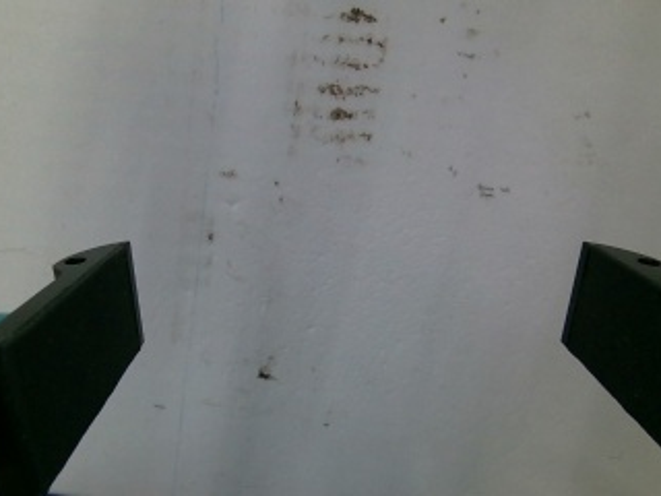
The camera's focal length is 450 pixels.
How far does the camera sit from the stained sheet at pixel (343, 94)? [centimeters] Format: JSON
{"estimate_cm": 21.3}
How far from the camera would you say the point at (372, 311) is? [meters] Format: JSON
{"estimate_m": 0.229}
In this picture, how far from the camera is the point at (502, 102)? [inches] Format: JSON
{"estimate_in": 8.6}
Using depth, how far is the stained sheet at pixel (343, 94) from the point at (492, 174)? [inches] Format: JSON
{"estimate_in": 3.3}
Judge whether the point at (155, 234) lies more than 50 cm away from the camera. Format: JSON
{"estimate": false}
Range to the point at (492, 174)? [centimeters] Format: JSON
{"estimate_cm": 22.3}
